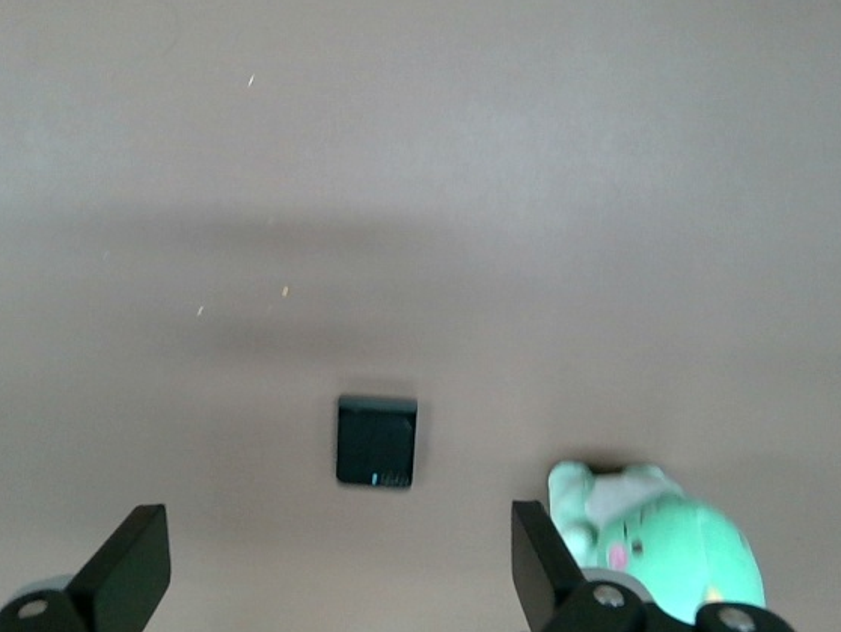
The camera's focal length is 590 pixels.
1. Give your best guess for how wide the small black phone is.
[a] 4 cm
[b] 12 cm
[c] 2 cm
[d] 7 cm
[d] 7 cm
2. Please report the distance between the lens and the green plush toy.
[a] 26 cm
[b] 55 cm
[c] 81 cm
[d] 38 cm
[d] 38 cm
